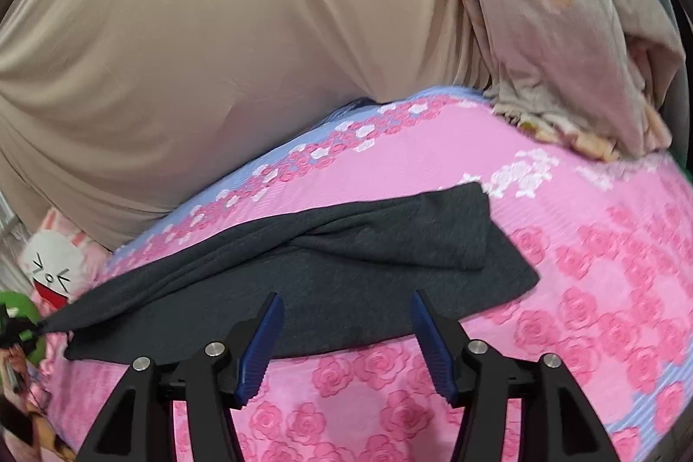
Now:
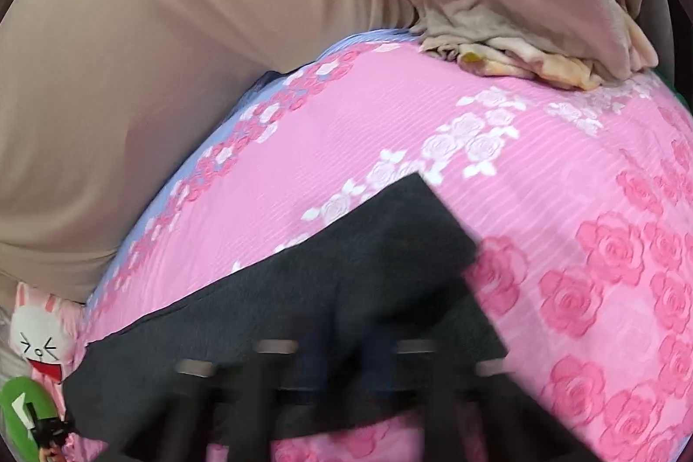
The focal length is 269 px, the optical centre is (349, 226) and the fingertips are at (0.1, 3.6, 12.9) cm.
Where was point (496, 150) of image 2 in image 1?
[536, 185]
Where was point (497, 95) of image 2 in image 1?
[542, 154]
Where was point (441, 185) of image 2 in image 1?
[501, 198]
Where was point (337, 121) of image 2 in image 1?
[427, 151]
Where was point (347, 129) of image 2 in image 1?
[435, 158]
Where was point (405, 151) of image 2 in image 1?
[479, 177]
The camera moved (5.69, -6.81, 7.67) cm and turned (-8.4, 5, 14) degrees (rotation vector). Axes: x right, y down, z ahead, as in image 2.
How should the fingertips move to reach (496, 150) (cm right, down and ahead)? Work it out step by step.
Match in image 1: (536, 185)
Lens distortion: too large to triangulate
Depth by eye ≈ 14.6 cm
Right of the camera ≈ 9.3 cm
Down from the camera ≈ -4.8 cm
From the fingertips = (right, down, depth) - fingertips = (9.3, -4.8, 14.6) - (0.1, 3.6, 12.9) = (9.2, -8.4, 1.7) cm
Between the fingers? no
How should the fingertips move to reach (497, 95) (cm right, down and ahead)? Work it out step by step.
Match in image 1: (542, 154)
Lens distortion: too large to triangulate
Depth by eye ≈ 17.0 cm
Right of the camera ≈ 11.8 cm
Down from the camera ≈ -10.4 cm
From the fingertips = (right, down, depth) - fingertips = (11.8, -10.4, 17.0) - (0.1, 3.6, 12.9) = (11.7, -14.0, 4.1) cm
Between the fingers? no
